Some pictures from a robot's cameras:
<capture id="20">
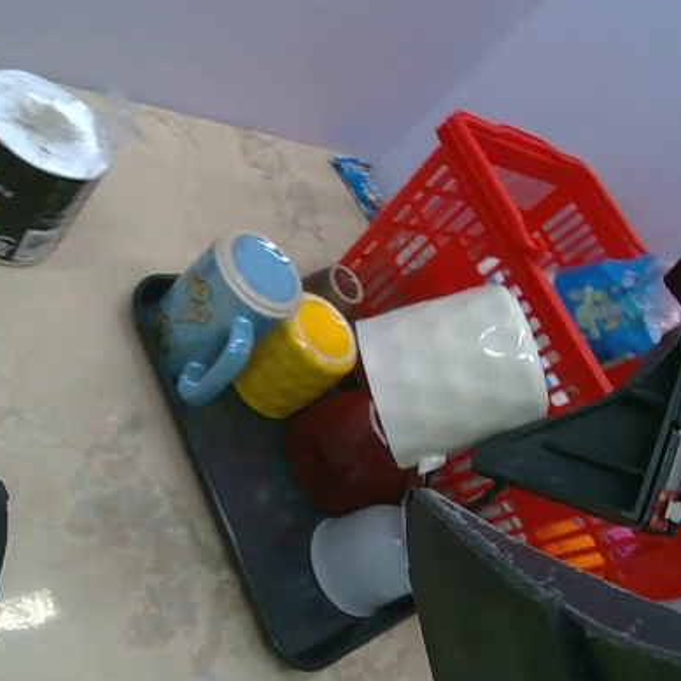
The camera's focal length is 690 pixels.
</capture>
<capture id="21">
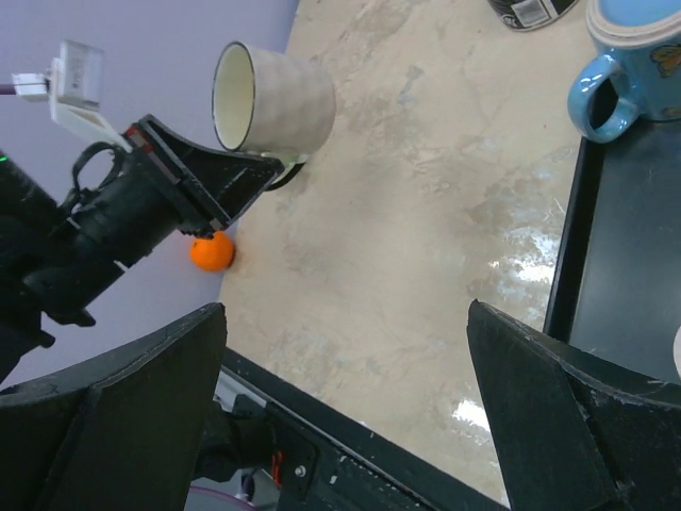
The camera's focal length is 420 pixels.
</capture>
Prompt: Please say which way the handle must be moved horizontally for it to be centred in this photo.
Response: Left

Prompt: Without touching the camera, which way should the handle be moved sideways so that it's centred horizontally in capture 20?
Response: Right

